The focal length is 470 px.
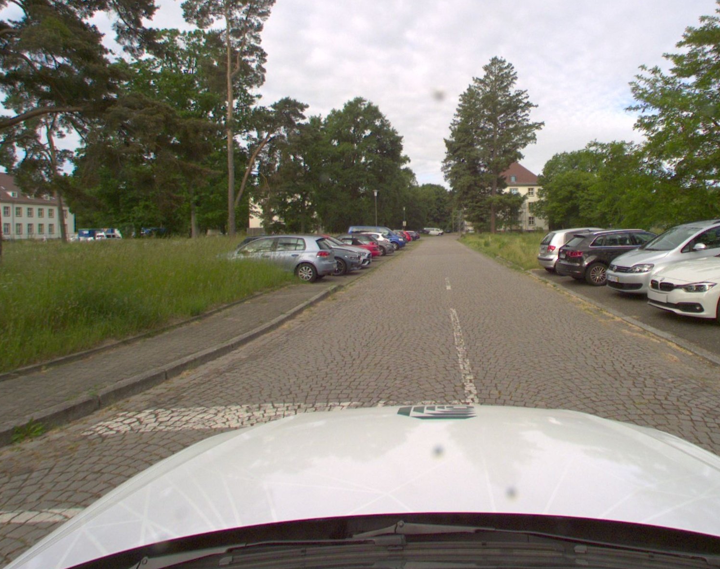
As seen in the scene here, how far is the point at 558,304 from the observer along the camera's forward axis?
9327mm

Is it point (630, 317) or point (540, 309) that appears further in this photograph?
point (540, 309)

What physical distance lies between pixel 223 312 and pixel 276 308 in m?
0.99

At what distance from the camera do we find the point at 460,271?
681 inches

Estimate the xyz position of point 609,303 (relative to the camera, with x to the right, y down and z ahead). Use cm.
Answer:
(525, 42, 930)

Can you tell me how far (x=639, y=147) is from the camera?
18.0 meters

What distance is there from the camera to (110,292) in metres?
7.61

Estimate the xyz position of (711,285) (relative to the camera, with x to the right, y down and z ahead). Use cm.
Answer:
(524, 5, 635)

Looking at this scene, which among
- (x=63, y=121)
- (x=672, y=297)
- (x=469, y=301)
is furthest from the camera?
(x=63, y=121)

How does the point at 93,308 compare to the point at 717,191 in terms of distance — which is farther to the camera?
the point at 717,191

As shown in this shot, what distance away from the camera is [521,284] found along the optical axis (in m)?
13.0

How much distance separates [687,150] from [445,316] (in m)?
12.8

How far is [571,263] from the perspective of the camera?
38.9ft

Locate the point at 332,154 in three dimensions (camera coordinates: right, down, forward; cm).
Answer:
(-396, -2049, 7401)

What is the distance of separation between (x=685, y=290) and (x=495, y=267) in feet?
38.7

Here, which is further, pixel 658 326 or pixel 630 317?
pixel 630 317

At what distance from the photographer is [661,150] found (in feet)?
49.0

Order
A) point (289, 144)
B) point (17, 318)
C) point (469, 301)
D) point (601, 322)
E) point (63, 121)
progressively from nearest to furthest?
1. point (17, 318)
2. point (601, 322)
3. point (469, 301)
4. point (63, 121)
5. point (289, 144)

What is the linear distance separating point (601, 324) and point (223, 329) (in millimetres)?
6134

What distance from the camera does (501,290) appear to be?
11608 millimetres

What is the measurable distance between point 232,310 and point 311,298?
6.52ft

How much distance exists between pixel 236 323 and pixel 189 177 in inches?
366

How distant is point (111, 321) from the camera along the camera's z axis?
738 cm
